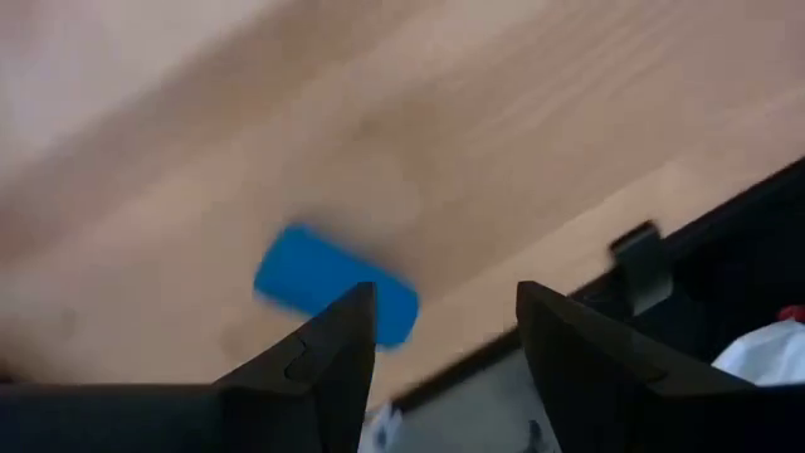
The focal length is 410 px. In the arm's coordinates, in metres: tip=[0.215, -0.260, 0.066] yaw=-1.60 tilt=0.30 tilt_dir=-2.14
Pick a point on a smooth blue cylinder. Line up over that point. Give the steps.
Smooth blue cylinder: at (308, 271)
Going straight down, the gripper lands at: (384, 192)
Offset right in the picture ~ -0.035 m
Offset up in the picture ~ -0.021 m
Picture right, in the arm's axes = (cos(yaw), sin(yaw)) = (cos(-1.60), sin(-1.60)) = (-0.029, -1.000)
Picture up, in the arm's axes = (-sin(yaw), cos(yaw)) = (1.000, -0.029)
Move = offset right * picture right + offset up * picture up = -0.035 * (-0.029, -1.000) + (-0.021) * (1.000, -0.029) = (-0.020, 0.036) m
Target = tip + move = (0.215, -0.260) + (-0.020, 0.036) = (0.195, -0.224) m
Distance to move = sqrt((-0.020)**2 + 0.036**2) = 0.041 m
Lined up already (within 0.02 m)? 0.041 >= 0.02, so no
